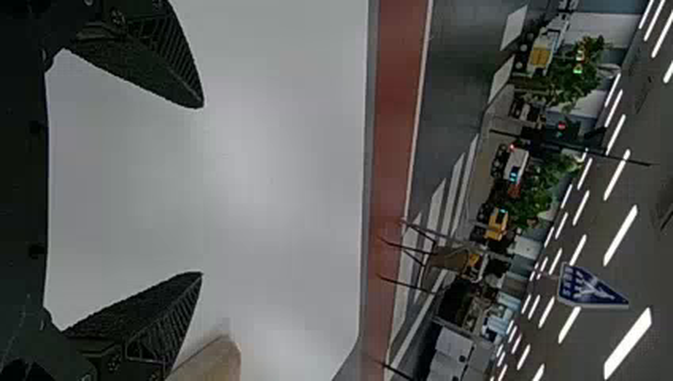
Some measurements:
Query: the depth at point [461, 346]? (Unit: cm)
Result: roughly 788.9 centimetres
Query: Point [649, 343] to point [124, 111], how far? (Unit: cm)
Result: roughly 523.8 centimetres
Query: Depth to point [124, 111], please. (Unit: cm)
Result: roughly 23.5 centimetres
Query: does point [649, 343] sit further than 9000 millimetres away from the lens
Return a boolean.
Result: false
